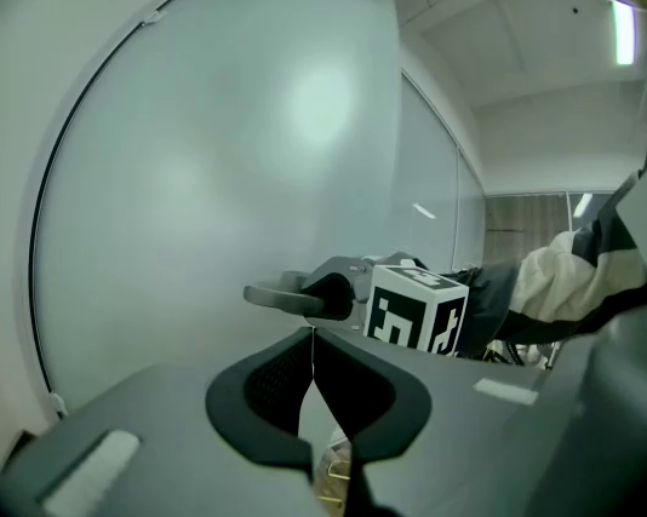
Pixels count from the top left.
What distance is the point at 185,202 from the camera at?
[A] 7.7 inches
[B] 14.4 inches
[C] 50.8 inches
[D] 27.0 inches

[B] 14.4 inches

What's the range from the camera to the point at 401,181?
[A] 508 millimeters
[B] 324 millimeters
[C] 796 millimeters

[C] 796 millimeters

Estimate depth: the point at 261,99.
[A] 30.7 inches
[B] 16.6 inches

[B] 16.6 inches

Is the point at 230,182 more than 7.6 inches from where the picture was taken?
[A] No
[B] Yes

[B] Yes

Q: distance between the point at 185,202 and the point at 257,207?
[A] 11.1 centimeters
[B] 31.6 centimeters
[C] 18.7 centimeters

[C] 18.7 centimeters

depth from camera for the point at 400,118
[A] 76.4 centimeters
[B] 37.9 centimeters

[A] 76.4 centimeters

